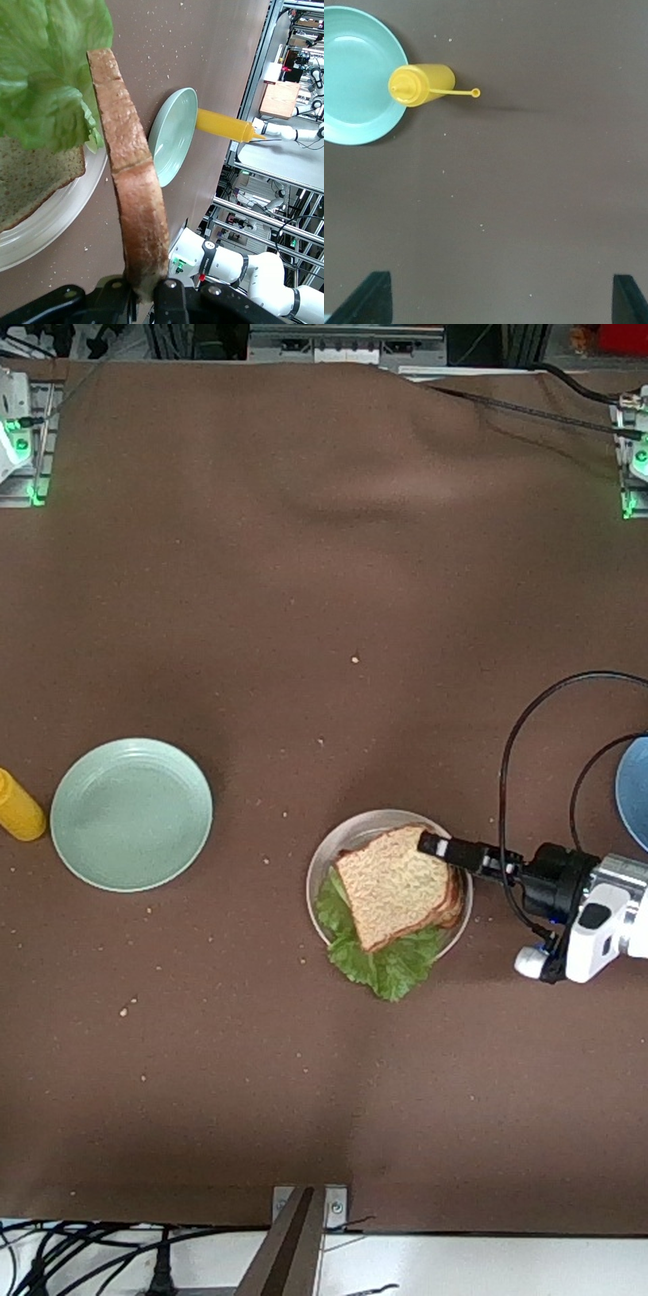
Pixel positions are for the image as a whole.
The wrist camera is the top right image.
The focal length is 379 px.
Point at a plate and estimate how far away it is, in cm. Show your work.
Position in the image: (340, 74)
Edges: (337, 142), (343, 7)
Span in the image = sqrt((343 - 337)**2 + (142 - 7)**2) = 135 px
Physical span ~ 19.7 cm
Distance = focal length * physical span / span in the image = 379 * 19.7 / 135 = 55.3 cm
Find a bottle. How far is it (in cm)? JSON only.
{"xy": [422, 85], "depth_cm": 42.5}
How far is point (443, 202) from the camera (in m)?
0.612
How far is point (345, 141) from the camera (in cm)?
56.8
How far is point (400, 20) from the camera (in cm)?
55.0
